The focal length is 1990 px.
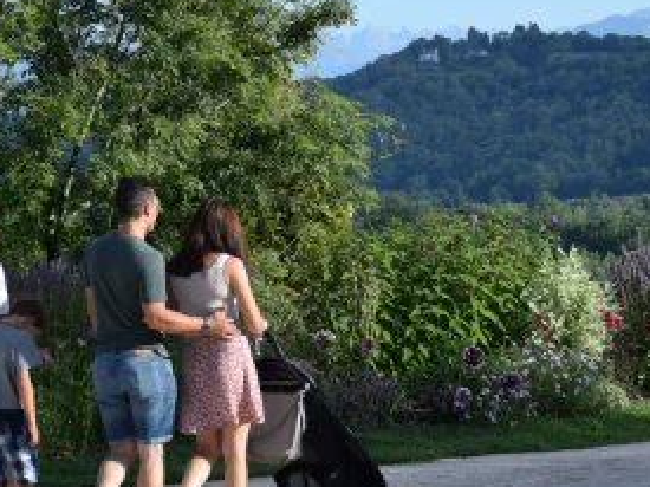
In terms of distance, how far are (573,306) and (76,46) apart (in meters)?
7.89

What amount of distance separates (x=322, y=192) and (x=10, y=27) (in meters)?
4.76

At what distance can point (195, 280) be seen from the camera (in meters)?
9.65

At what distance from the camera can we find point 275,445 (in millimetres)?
9955

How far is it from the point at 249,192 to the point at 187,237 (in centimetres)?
1465

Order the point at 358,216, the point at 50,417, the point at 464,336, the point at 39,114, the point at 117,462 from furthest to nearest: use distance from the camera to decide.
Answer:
1. the point at 358,216
2. the point at 39,114
3. the point at 464,336
4. the point at 50,417
5. the point at 117,462

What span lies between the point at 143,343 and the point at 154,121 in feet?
44.0

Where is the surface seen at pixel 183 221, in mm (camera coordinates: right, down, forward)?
(-1639, -260, 23050)

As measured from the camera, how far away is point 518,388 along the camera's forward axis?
16.6 metres

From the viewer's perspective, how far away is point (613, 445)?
602 inches

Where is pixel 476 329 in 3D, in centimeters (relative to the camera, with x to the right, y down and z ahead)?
(132, 75, 1733)

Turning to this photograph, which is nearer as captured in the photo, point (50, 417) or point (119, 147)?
point (50, 417)

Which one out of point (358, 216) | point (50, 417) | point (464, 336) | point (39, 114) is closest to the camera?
point (50, 417)

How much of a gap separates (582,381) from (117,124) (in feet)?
24.8

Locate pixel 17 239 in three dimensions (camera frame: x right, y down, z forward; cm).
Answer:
(-344, -4, 2237)

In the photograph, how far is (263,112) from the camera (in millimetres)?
24393

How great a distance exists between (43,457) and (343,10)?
13.3m

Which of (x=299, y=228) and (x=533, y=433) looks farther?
(x=299, y=228)

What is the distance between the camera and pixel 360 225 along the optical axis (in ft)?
70.0

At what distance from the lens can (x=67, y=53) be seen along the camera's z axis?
919 inches

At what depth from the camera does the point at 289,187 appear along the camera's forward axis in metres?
24.9

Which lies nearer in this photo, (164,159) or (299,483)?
(299,483)

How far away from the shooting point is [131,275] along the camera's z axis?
31.0 feet
